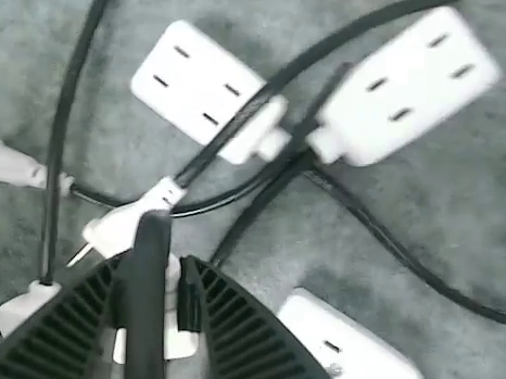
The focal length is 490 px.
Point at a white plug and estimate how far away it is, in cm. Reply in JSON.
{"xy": [434, 70], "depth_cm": 15.2}
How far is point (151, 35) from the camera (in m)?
0.191
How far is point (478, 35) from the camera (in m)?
0.167
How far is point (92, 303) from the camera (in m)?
0.107
